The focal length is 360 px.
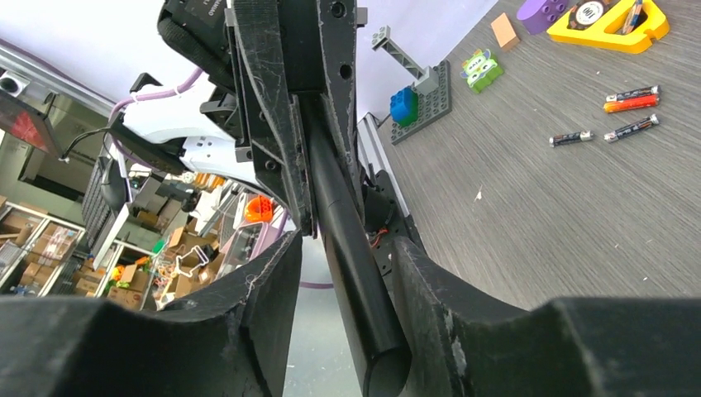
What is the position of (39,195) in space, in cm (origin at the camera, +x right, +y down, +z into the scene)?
(-325.2, -4.2, 366.9)

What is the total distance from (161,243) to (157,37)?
419.2 cm

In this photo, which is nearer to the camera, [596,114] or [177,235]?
[596,114]

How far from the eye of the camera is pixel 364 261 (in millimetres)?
120

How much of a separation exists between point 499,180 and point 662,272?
0.626ft

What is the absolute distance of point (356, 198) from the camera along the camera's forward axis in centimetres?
16.1

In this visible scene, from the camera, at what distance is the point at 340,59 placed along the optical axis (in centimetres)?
18.6

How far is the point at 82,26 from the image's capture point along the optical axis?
60.5cm

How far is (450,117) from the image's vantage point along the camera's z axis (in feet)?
1.880

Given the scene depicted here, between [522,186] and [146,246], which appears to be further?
[146,246]

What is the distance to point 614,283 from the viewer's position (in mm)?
299

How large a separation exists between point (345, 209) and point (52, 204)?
4.736 meters

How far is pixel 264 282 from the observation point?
92mm

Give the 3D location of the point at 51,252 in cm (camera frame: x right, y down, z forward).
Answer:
(-281.9, 49.6, 331.2)

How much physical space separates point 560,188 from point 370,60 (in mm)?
478

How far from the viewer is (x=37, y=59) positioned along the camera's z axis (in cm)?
63.1

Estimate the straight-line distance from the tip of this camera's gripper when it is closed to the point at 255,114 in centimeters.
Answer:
10.0

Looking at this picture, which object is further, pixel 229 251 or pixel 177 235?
pixel 177 235

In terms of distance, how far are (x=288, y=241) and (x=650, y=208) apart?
32.8 centimetres

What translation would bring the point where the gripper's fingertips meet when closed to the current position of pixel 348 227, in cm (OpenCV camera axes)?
(0.2, -0.7, -1.8)

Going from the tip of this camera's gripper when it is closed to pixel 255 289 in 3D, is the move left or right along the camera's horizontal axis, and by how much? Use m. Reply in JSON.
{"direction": "left", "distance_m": 0.020}

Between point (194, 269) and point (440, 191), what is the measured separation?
11.259ft

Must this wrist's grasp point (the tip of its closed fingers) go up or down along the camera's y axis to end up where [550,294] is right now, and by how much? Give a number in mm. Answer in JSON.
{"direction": "down", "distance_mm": 73}

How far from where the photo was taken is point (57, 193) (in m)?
3.788

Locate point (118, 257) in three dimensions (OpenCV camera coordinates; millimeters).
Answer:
(-2507, 620, 3796)

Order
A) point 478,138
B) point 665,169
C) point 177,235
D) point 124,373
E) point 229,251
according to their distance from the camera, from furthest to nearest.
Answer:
point 177,235
point 229,251
point 478,138
point 665,169
point 124,373

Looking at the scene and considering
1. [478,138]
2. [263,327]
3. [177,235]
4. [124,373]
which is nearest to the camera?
[124,373]
